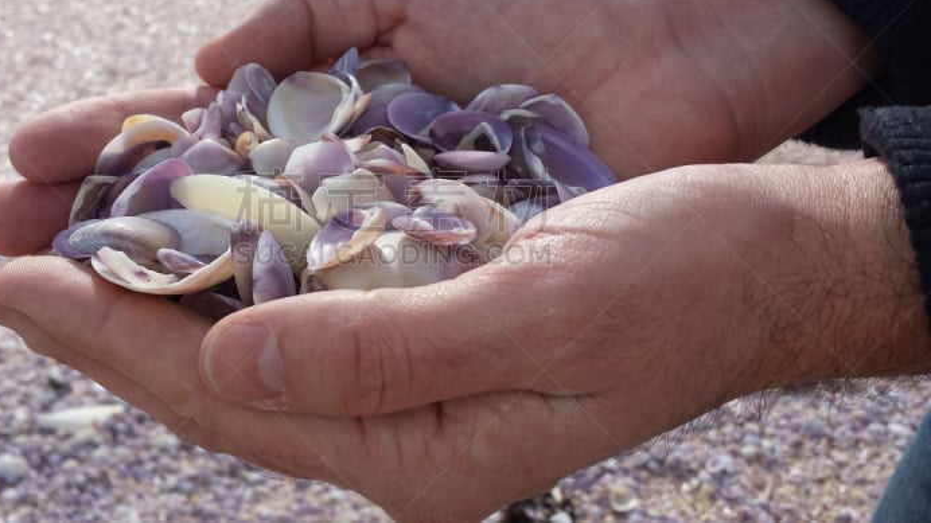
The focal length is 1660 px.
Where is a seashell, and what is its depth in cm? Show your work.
Pixel: (396, 265)
Endpoints: (303, 277), (476, 256)
Apparent span = sqrt((476 - 303)^2 + (277 - 256)^2) = 174 px
Real span ≈ 3.3 cm
Depth = focal length * real span / apparent span = 1660 * 3.3 / 174 = 31.5 cm
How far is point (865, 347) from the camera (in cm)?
29.5
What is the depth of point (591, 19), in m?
0.374
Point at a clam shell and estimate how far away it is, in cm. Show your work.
Pixel: (249, 210)
Endpoints: (180, 179), (312, 237)
Apparent span = sqrt((312 - 180)^2 + (237 - 179)^2) = 144 px
Real span ≈ 2.8 cm
Depth = focal length * real span / apparent span = 1660 * 2.8 / 144 = 32.3 cm
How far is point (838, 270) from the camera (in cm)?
29.4
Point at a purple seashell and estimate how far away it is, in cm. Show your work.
Pixel: (117, 238)
Endpoints: (53, 241), (179, 237)
Apparent span = sqrt((179 - 53)^2 + (241 - 237)^2) = 126 px
Real span ≈ 2.4 cm
Depth = focal length * real span / apparent span = 1660 * 2.4 / 126 = 31.6 cm
